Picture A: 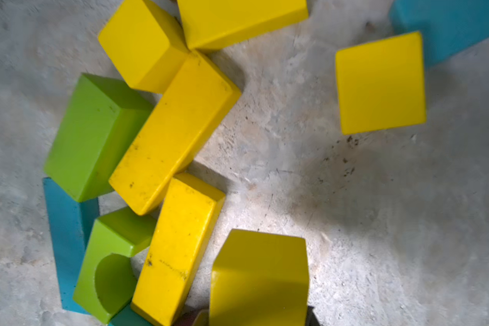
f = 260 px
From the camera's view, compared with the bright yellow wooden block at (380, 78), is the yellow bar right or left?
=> left
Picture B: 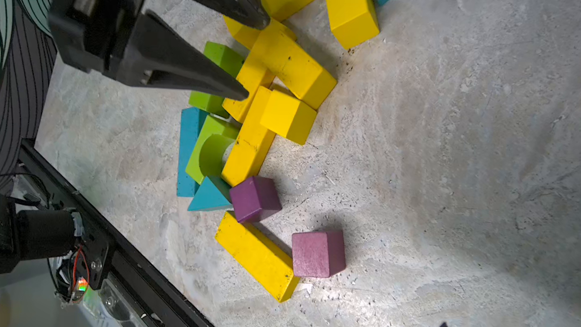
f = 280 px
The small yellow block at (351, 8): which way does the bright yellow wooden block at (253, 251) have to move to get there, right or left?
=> right
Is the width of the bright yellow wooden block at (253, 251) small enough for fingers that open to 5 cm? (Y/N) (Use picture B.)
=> Y
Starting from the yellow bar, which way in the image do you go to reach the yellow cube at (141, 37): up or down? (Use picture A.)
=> up
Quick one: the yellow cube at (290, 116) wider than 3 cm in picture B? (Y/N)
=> Y
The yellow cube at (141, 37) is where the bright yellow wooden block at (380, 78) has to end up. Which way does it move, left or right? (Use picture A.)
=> left
